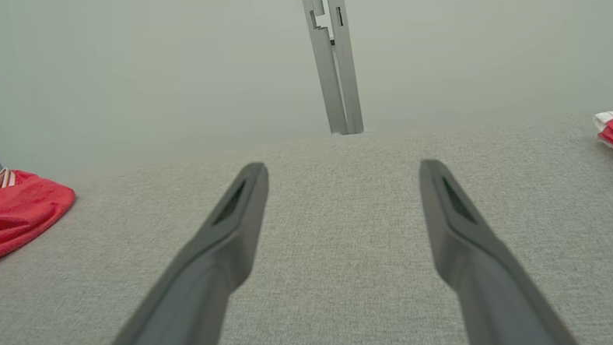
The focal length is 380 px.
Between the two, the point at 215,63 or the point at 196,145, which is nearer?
the point at 215,63

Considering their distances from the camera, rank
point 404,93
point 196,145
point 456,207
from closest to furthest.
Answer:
point 456,207, point 404,93, point 196,145

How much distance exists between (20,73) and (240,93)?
58.5cm

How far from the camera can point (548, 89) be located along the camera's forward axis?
27.34 inches

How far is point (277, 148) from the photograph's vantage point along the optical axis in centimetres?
51.6

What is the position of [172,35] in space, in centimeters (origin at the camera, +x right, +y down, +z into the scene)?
(-28.7, -29.4, 82.6)

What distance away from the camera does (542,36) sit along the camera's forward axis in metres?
0.650

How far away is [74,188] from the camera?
55.2cm

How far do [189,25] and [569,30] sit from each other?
734 mm

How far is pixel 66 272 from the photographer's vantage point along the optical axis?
37.4cm

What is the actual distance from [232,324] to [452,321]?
5.75 inches

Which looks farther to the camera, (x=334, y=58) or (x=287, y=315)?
(x=334, y=58)

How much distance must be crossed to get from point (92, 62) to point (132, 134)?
191 millimetres

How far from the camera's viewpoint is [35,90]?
3.244ft

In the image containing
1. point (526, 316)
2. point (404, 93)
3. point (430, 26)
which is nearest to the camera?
point (526, 316)

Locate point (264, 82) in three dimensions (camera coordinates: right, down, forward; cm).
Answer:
(-9.0, -19.5, 83.3)

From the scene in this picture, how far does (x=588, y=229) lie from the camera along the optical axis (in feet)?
0.894

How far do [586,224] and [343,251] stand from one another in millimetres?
184

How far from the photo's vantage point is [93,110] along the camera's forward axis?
3.214 ft

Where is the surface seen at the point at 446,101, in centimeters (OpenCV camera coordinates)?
(28.4, -14.1, 75.3)

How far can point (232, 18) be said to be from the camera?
0.776 metres

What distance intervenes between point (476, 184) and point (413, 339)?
166 mm

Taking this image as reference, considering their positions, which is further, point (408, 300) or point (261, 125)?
point (261, 125)
